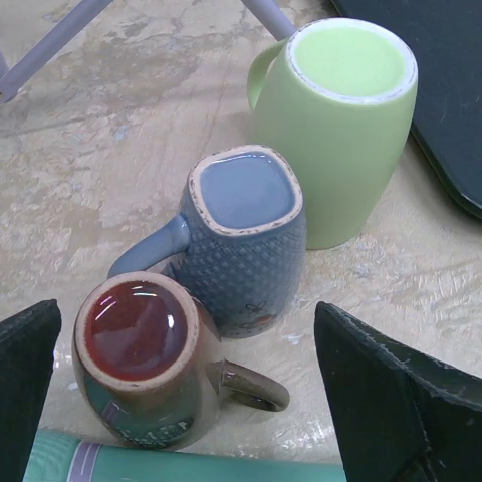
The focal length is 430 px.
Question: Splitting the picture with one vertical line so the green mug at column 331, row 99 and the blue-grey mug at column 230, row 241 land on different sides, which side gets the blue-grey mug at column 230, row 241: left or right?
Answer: Left

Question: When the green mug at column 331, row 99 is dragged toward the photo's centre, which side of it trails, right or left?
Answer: Right

